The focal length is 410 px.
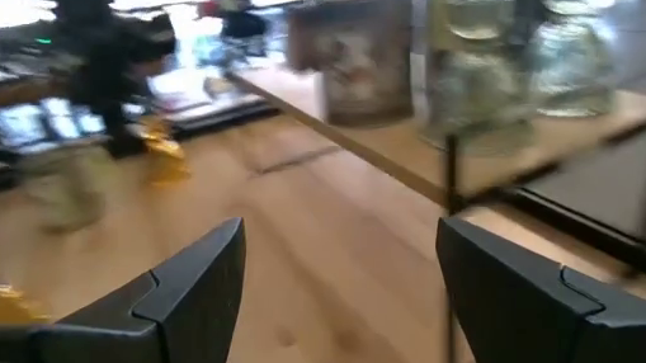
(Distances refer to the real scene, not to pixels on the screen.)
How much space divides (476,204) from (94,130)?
675 millimetres

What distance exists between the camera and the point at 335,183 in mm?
538

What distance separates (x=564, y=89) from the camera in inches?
10.58

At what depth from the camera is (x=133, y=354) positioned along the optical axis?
0.164 ft

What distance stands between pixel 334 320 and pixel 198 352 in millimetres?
280

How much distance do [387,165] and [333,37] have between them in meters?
0.096

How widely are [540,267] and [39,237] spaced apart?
1.898ft

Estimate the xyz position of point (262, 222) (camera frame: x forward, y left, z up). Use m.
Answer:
(0.475, 0.070, -0.047)

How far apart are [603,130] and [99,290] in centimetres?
44.0

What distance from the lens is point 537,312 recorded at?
69 millimetres

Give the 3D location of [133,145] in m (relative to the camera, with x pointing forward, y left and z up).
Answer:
(0.705, 0.328, 0.063)

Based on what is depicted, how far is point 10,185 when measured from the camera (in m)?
0.653

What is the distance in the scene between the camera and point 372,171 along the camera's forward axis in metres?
0.554

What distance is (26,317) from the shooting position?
349 mm

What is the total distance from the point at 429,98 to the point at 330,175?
11.68 inches

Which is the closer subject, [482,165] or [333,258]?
[482,165]

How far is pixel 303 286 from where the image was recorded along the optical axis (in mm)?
376

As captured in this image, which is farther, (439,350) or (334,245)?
(334,245)

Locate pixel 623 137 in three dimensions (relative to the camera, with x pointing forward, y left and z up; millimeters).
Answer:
(255, -184, 27)

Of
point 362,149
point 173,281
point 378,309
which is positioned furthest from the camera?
point 378,309

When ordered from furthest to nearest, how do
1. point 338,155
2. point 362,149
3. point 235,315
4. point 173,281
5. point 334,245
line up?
point 338,155 → point 334,245 → point 362,149 → point 235,315 → point 173,281

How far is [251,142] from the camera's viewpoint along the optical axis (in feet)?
2.298

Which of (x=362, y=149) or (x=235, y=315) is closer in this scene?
(x=235, y=315)
